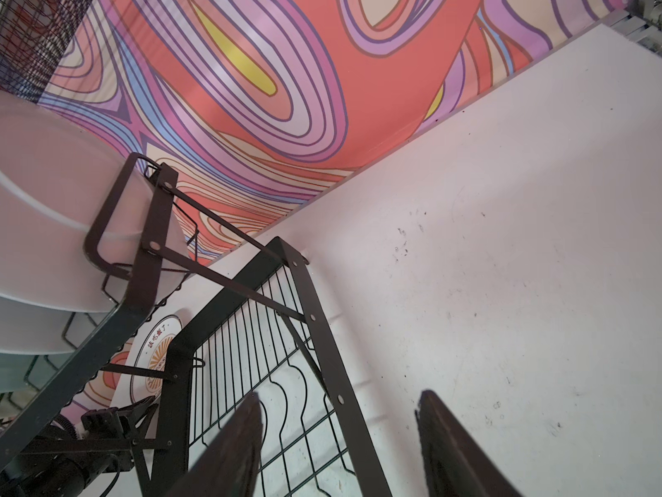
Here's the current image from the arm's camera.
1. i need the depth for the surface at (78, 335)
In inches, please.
7.4
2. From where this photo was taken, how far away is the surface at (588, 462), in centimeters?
19.0
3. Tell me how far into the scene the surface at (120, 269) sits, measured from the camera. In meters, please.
0.179
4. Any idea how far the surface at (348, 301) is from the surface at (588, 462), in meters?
0.256
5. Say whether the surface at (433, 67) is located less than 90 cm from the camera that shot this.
Yes
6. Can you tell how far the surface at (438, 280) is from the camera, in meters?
0.316
